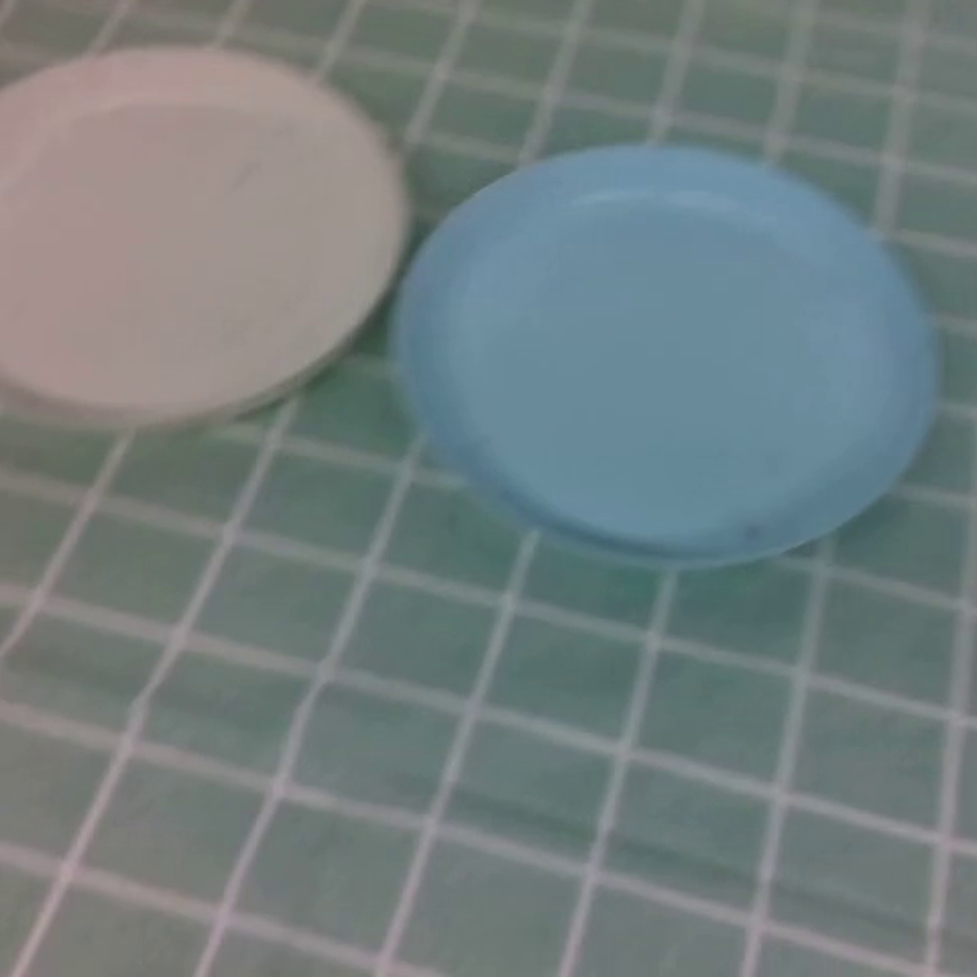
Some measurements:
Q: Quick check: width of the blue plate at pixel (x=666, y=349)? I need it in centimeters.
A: 19.9 cm
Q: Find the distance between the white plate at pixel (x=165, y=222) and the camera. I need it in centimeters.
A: Looks like 46.9 cm.
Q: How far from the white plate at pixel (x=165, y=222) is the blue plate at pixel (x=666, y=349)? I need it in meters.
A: Roughly 0.195 m in a straight line.
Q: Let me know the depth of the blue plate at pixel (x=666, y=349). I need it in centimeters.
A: 45.6 cm.
